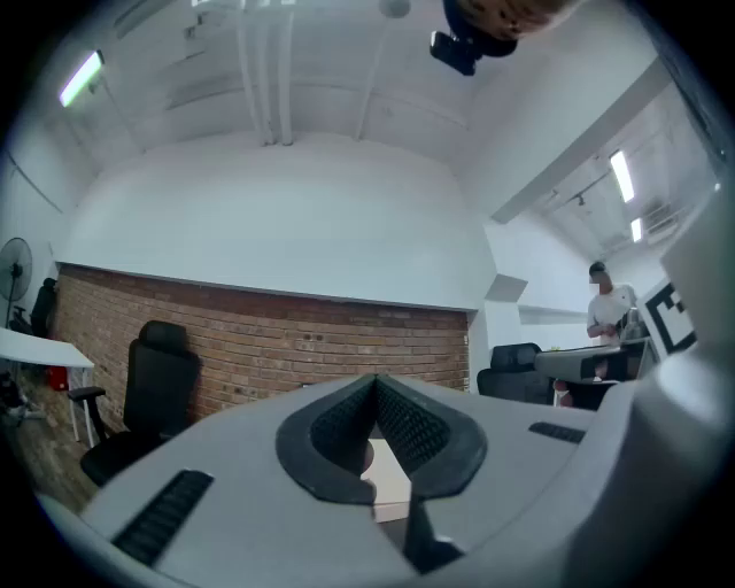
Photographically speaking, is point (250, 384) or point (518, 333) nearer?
point (250, 384)

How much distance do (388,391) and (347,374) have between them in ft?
3.102

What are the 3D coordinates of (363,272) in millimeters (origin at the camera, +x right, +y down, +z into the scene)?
(-45, -111, 982)

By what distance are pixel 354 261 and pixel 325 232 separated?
0.854 feet

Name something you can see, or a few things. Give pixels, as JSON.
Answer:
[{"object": "folder", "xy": [392, 481]}, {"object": "person", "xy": [609, 308]}]

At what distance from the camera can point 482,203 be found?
121.4 cm

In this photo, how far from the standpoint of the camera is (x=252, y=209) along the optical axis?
94.9cm

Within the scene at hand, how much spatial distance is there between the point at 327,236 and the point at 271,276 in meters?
0.404

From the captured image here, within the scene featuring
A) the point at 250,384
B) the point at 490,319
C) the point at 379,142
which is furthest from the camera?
the point at 379,142

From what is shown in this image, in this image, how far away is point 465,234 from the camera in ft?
4.218

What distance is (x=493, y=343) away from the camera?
974 millimetres

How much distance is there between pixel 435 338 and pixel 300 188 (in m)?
1.413

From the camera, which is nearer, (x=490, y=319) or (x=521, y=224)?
(x=490, y=319)

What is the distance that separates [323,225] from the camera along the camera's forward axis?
101.9cm

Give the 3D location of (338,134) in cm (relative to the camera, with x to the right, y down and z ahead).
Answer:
(-33.8, -160.7, 138.7)

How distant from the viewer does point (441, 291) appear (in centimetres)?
106.6

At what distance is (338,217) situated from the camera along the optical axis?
1061mm

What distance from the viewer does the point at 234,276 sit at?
81.4 centimetres
